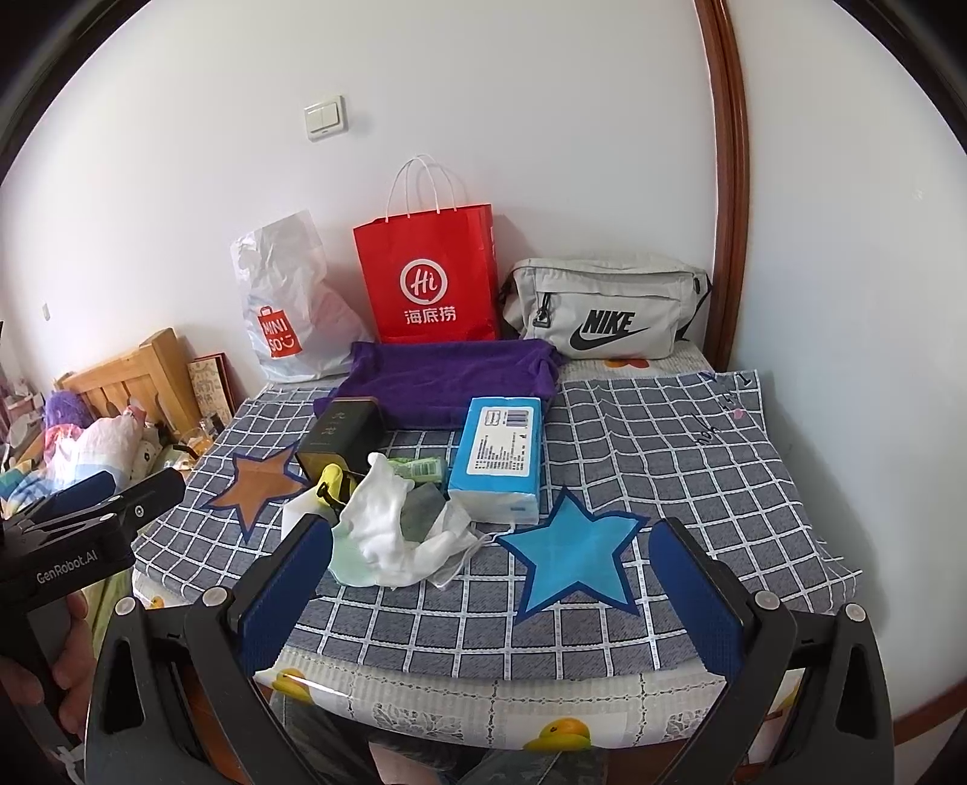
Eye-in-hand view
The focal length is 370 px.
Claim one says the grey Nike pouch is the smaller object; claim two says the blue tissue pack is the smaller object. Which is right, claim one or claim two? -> claim two
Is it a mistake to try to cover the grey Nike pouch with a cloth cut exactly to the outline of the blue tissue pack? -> yes
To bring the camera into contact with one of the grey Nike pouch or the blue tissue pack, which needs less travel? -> the blue tissue pack
